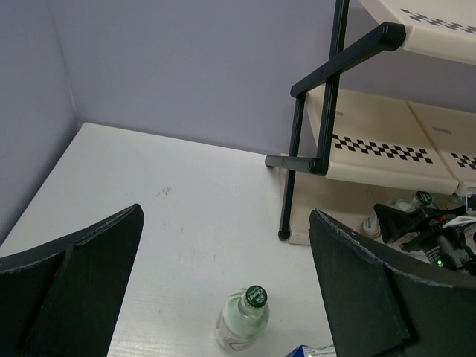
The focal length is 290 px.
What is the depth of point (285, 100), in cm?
66.7
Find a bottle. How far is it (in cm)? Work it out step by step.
Position in the image: (243, 317)
Edge pixels: (223, 308), (264, 328)
Span in pixels = sqrt((264 - 223)^2 + (328 - 308)^2) = 46 px
Physical span ≈ 5.9 cm
Distance from the camera = focal length * physical span / span in pixels = 290 * 5.9 / 46 = 37.2 cm
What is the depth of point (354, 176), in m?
0.456
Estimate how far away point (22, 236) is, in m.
0.516
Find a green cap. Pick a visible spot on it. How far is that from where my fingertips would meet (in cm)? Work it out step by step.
Where the fingertips would meet: pixel (225, 215), depth ≈ 14.9 cm
Green cap: pixel (256, 295), depth ≈ 35.4 cm
Forward = object depth - fingertip depth = 35.4 - 14.9 = 20.5 cm
Right of the fingertips ≈ 3.0 cm
Down from the fingertips ≈ 12.3 cm
Total distance = sqrt(forward^2 + right^2 + down^2) = sqrt(20.5^2 + 3.0^2 + 12.3^2) = 24.1 cm
